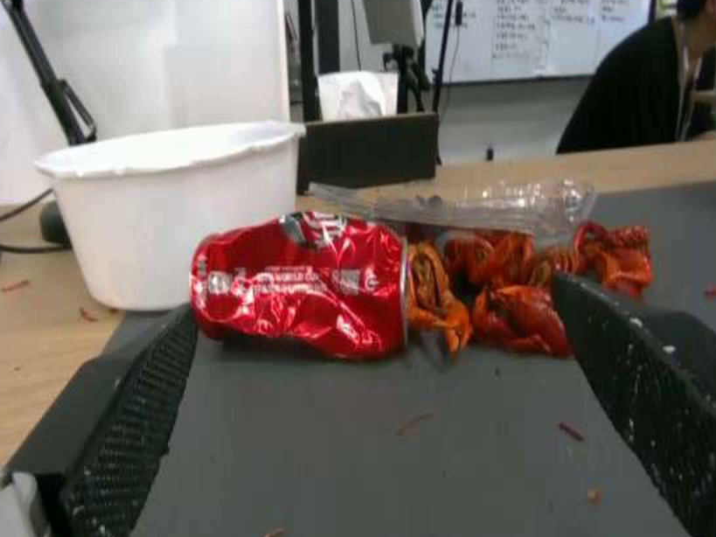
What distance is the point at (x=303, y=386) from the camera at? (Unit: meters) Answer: ~0.255 m
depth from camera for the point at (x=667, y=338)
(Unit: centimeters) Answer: ~8.7 cm
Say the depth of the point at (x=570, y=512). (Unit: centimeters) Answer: ~17.7 cm
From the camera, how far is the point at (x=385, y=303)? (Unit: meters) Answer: ~0.263 m
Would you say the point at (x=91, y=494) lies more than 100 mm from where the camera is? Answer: Nope
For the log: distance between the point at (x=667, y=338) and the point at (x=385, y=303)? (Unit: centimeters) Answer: ~18.2 cm
